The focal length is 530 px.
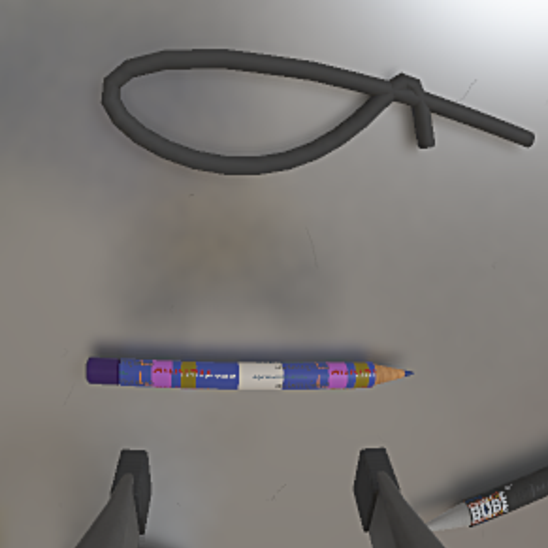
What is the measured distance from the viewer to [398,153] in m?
0.174

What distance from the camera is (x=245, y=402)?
0.684ft

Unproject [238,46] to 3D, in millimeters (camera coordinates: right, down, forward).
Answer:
(-10, -69, 152)

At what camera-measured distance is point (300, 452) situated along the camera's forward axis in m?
0.225

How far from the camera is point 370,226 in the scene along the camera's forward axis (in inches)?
7.23

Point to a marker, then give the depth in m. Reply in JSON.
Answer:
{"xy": [539, 483], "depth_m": 0.248}

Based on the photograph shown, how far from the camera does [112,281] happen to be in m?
0.179

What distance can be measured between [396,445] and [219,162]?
0.152 metres

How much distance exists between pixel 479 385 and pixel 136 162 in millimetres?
171

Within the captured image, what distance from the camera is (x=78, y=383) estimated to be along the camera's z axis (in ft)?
0.639

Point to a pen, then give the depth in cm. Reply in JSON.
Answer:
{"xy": [238, 375], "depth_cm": 19.1}

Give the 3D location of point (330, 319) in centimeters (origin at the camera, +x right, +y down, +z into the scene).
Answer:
(2.1, 1.7, 19.7)

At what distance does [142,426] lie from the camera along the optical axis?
0.208 metres

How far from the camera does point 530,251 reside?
0.199m
